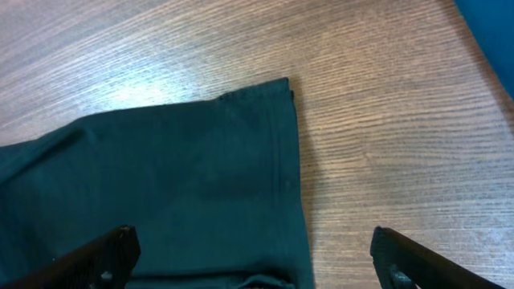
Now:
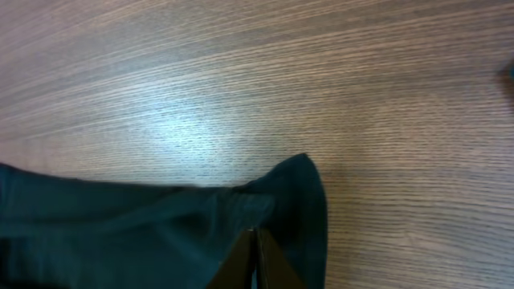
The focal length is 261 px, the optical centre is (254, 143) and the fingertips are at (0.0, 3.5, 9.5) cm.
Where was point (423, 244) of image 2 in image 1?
[380, 161]
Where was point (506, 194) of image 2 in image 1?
[447, 97]
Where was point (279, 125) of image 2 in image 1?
[228, 72]
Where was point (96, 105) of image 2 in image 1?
[40, 89]
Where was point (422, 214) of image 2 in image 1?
[376, 133]
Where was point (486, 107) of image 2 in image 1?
[422, 14]
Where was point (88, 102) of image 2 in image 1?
[30, 87]
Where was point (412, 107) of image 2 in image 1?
[352, 28]
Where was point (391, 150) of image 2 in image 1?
[339, 76]
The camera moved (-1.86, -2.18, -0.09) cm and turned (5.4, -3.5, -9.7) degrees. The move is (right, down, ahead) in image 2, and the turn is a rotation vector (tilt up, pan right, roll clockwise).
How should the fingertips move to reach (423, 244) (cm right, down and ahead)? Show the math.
Match in image 1: (380, 161)
Lens distortion: small
Corrected for the turn = (380, 161) rotated by (-5.4, 3.5, 9.7) degrees = (395, 210)
Disparity in y = 210 - 244 = -34 px
Pixels from centre = 210 - 143 = 67 px
Depth = (focal length × move down - pixels from centre × move ahead) / disparity = (261 × (-2.18) - 67 × (-0.09)) / (-34) = (-568.98 - (-6.03)) / (-34) = -562.95 / (-34) = 16.6 cm
Right of the camera ≈ 10.9 cm
Down from the camera ≈ 6.5 cm
From the fingertips = (right, down, depth) - fingertips = (10.9, 6.5, 16.6) - (0.0, 3.5, 9.5) = (10.9, 3.0, 7.1) cm
Between the fingers? no
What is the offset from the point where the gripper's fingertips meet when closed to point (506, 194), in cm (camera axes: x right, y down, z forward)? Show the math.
Match in image 1: (447, 97)
Lens distortion: small
Corrected for the turn = (447, 97) rotated by (-5.4, 3.5, 9.7) degrees = (475, 156)
Disparity in y = 156 - 194 = -38 px
Pixels from centre = 156 - 143 = 13 px
Depth = (focal length × move down - pixels from centre × move ahead) / disparity = (261 × (-2.18) - 13 × (-0.09)) / (-38) = (-568.98 - (-1.17)) / (-38) = -567.81 / (-38) = 14.9 cm
Right of the camera = (x - centre x) × depth / focal length = (506 - 254) × 14.9 / 261 = 14.4 cm
Down from the camera = (y - centre y) × depth / focal length = (194 - 143) × 14.9 / 261 = 2.9 cm
From the fingertips = (right, down, depth) - fingertips = (14.4, 2.9, 14.9) - (0.0, 3.5, 9.5) = (14.4, -0.6, 5.4) cm
Between the fingers? no
